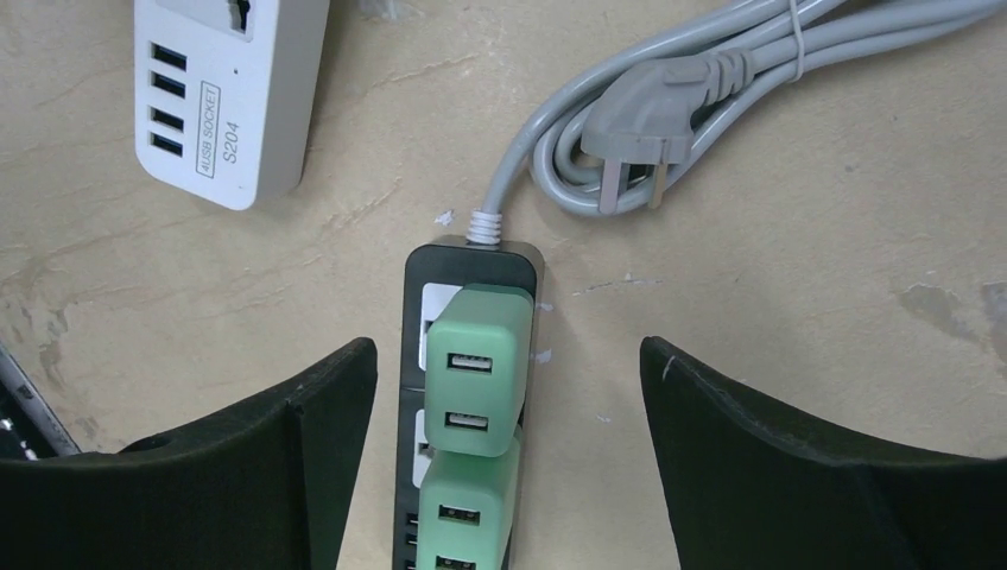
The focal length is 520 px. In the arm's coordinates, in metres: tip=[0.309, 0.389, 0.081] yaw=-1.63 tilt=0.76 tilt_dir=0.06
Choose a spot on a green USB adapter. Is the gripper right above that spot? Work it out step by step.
Green USB adapter: pixel (480, 331)
Where the gripper would land: (507, 346)
Error right in the picture ≈ -0.006 m
Error up in the picture ≈ 0.006 m
Picture right, in the arm's axes = (cos(yaw), sin(yaw)) = (cos(-1.63), sin(-1.63)) = (-0.059, -0.998)
Picture up, in the arm's axes = (-sin(yaw), cos(yaw)) = (0.998, -0.059)
Move = error right · picture right + error up · picture up = -0.006 · (-0.059, -0.998) + 0.006 · (0.998, -0.059) = (0.006, 0.006) m
Goal = tip + move = (0.309, 0.389) + (0.006, 0.006) = (0.315, 0.395) m
Distance to move = √(0.006² + 0.006²) = 0.008 m
Lined up (within 0.02 m)? 0.008 < 0.02, so yes
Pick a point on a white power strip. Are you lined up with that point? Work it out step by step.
White power strip: pixel (228, 52)
Where the gripper would land: (507, 346)
Error right in the picture ≈ -0.096 m
Error up in the picture ≈ 0.091 m
Picture right, in the arm's axes = (cos(yaw), sin(yaw)) = (cos(-1.63), sin(-1.63)) = (-0.059, -0.998)
Picture up, in the arm's axes = (-sin(yaw), cos(yaw)) = (0.998, -0.059)
Move = error right · picture right + error up · picture up = -0.096 · (-0.059, -0.998) + 0.091 · (0.998, -0.059) = (0.096, 0.090) m
Goal = tip + move = (0.309, 0.389) + (0.096, 0.090) = (0.405, 0.479) m
Distance to move = √(0.096² + 0.090²) = 0.132 m
Lined up (within 0.02 m)? 0.132 ≥ 0.02, so no
